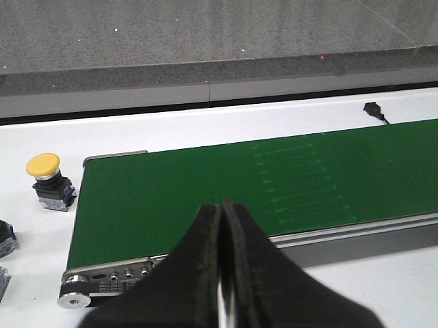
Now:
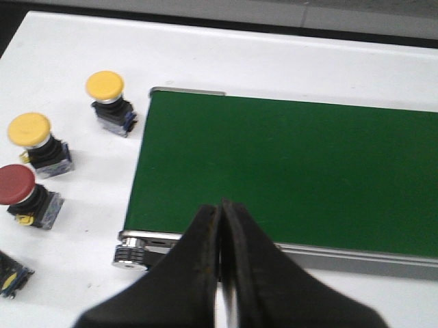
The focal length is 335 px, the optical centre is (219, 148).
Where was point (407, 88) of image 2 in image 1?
[299, 129]
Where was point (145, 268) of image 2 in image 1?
[89, 300]
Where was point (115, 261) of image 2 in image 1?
[60, 296]
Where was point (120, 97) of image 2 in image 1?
[58, 172]
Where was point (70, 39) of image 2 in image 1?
[11, 143]
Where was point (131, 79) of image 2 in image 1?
[69, 164]
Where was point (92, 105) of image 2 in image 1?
[33, 187]
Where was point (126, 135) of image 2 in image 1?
[66, 209]
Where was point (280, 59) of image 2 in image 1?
[197, 126]
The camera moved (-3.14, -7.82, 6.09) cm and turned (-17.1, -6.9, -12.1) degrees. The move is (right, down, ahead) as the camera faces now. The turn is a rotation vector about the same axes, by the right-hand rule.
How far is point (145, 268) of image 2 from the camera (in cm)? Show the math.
Match in image 1: (89, 300)
Lens distortion: small
Without the rotation = (89, 300) rotated by (17.1, 6.9, 12.1) degrees = (125, 165)
Parallax in y = 165 - 268 = -103 px
Pixels from centre = 165 - 148 = 17 px
Depth = (focal length * move down - pixels from centre * move ahead) / parallax = (335 * (-7.82) - 17 * 6.09) / (-103) = (-2619.7 - 103.53) / (-103) = -2723.23 / (-103) = 26.4 cm
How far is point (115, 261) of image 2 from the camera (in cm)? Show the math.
Match in image 1: (60, 296)
Lens distortion: small
Without the rotation = (60, 296) rotated by (17.1, 6.9, 12.1) degrees = (101, 156)
Parallax in y = 156 - 261 = -105 px
Pixels from centre = 156 - 148 = 8 px
Depth = (focal length * move down - pixels from centre * move ahead) / parallax = (335 * (-7.82) - 8 * 6.09) / (-105) = (-2619.7 - 48.72) / (-105) = -2668.42 / (-105) = 25.4 cm
